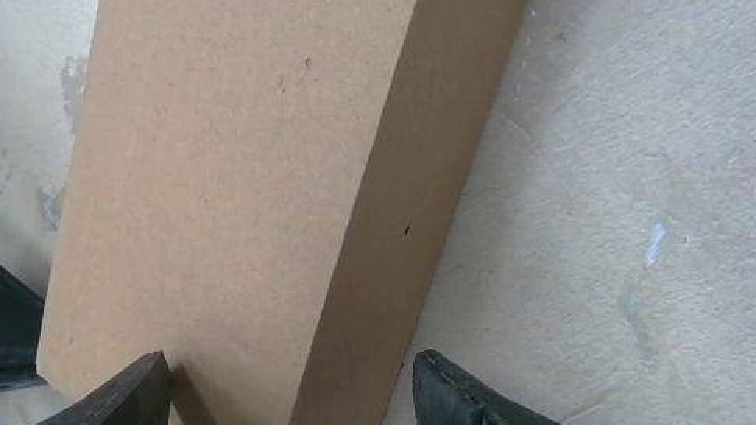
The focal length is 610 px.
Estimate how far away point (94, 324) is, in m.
0.17
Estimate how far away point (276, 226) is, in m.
0.13
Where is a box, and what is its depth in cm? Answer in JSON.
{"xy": [256, 151], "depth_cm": 13.2}
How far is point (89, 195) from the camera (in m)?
0.16
